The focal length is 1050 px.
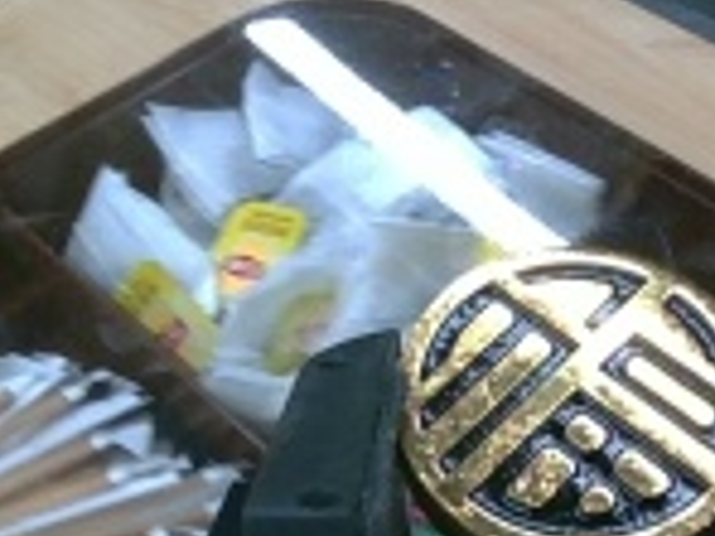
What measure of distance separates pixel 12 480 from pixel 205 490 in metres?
0.052

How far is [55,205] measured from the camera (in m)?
0.301

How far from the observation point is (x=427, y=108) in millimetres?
318

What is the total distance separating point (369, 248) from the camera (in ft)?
0.884

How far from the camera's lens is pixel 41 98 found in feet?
1.350

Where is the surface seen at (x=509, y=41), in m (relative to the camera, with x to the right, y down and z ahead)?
(0.060, -0.088, 0.410)

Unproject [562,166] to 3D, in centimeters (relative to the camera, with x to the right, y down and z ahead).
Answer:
(5.8, -2.8, 29.4)

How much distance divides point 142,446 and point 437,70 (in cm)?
14.2

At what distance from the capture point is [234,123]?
0.321m

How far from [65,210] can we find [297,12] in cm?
9.4

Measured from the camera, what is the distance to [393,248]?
0.885 feet

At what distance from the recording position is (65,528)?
0.225 m

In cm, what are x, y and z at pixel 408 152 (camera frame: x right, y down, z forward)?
(1.6, -3.3, 30.5)

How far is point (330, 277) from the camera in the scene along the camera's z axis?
0.266 m

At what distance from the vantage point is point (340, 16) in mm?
332

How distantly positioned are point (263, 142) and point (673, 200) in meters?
0.119
